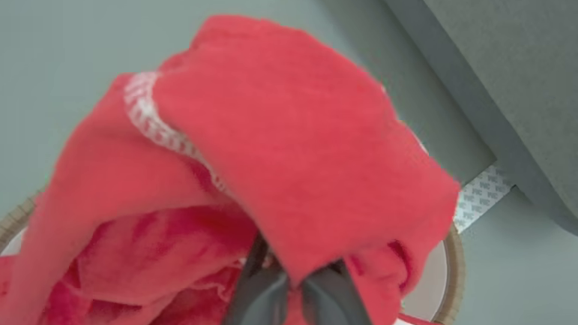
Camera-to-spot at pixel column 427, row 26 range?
Around 0.384 m
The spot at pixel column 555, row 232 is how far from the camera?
Around 0.482 m
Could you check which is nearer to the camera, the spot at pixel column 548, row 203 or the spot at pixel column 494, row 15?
The spot at pixel column 494, row 15
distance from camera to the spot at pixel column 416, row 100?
Around 0.493 m
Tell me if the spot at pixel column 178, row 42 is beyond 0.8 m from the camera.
No
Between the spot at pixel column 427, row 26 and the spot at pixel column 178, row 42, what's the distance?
Around 0.281 m
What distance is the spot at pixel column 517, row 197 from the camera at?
Around 0.484 m
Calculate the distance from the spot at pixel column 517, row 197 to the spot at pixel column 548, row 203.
Around 0.119 m
